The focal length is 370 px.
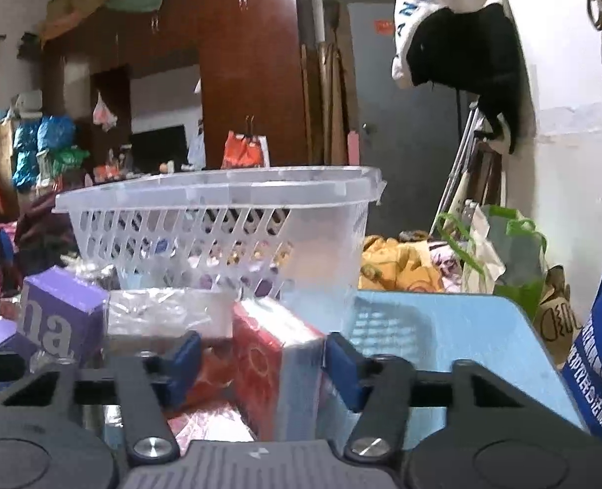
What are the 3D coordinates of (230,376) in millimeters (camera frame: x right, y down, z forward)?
(-31, 58, 154)

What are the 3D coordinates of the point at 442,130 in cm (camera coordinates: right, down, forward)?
(105.8, -83.3, 250.7)

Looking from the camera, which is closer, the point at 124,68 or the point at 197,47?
the point at 197,47

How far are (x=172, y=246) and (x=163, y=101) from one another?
333.3 centimetres

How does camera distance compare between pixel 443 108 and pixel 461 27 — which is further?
pixel 443 108

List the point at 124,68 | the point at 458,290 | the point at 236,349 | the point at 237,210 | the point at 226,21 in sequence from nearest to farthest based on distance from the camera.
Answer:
the point at 236,349 → the point at 237,210 → the point at 458,290 → the point at 226,21 → the point at 124,68

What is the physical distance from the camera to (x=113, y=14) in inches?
97.49

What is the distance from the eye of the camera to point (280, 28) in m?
2.260

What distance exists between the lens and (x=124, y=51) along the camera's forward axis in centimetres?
256.0

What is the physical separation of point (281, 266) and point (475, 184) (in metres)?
1.678

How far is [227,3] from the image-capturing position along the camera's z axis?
2278 mm

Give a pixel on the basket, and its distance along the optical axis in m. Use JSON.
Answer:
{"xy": [219, 188], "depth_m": 0.223}

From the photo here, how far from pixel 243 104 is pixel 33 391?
8.655 feet

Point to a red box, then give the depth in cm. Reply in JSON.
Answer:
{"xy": [279, 357], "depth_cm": 12.2}

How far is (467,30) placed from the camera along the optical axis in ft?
3.528

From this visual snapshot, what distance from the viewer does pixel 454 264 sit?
1.053m

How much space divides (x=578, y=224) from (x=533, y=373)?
782 millimetres

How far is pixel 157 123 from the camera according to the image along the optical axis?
314.6 centimetres

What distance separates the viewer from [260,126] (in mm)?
2486
